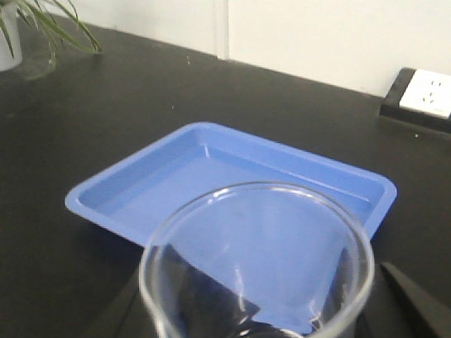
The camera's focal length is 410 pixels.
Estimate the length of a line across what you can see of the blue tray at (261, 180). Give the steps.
True span ≈ 37.5 cm
Opposite edges: (74, 188), (380, 176)
Apparent span = √((380 − 74)² + (188 − 176)²) = 306 px
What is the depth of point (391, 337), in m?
0.087
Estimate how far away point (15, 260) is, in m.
0.429
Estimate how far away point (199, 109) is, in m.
0.749
